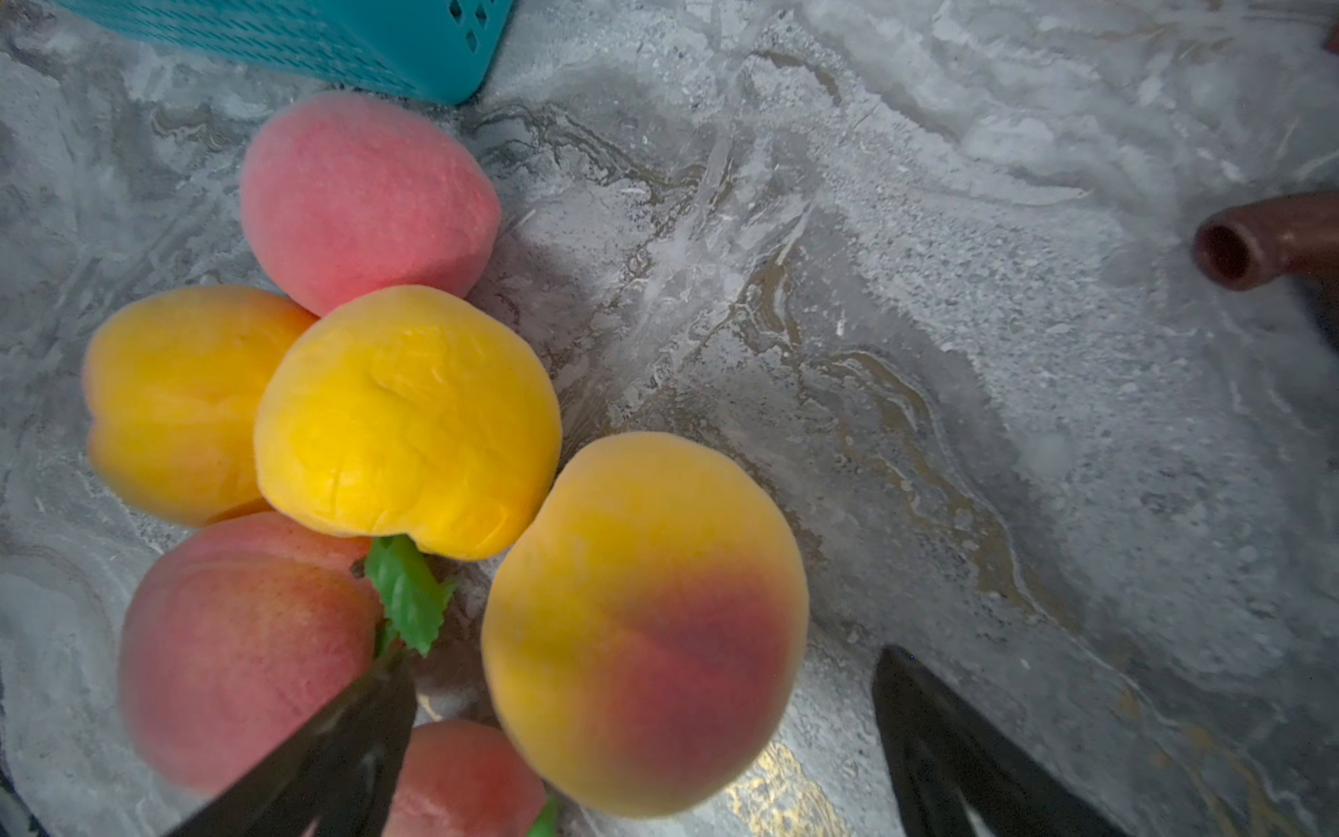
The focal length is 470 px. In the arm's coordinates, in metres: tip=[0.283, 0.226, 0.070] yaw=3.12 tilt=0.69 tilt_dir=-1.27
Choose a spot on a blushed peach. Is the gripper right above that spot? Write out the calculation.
Blushed peach: at (644, 622)
Going straight down, the gripper lands at: (652, 676)
Error right in the image ~ 0.001 m
Error up in the image ~ 0.012 m
Image right, in the arm's axes = (cos(yaw), sin(yaw)) = (cos(3.12), sin(3.12)) = (-1.000, 0.022)
Image up, in the arm's axes = (-sin(yaw), cos(yaw)) = (-0.022, -1.000)
Move = error right * image right + error up * image up = 0.001 * (-1.000, 0.022) + 0.012 * (-0.022, -1.000) = (-0.001, -0.012) m
New position = tip + move = (0.283, 0.226) + (-0.001, -0.012) = (0.282, 0.214) m
Distance to move = sqrt((-0.001)**2 + (-0.012)**2) = 0.012 m
Lined up (within 0.02 m)? 0.012 < 0.02, so yes
